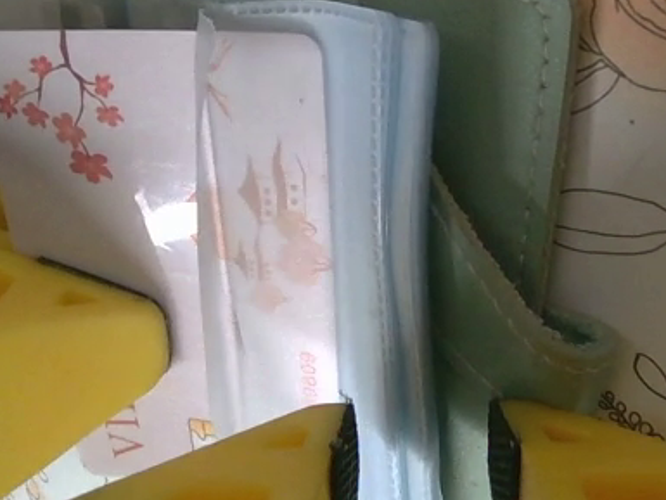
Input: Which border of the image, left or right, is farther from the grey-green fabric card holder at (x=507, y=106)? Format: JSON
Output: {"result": "left"}
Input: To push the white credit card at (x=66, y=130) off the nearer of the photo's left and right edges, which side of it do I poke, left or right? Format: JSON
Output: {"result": "right"}
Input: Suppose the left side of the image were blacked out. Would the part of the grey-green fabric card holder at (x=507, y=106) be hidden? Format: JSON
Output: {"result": "no"}
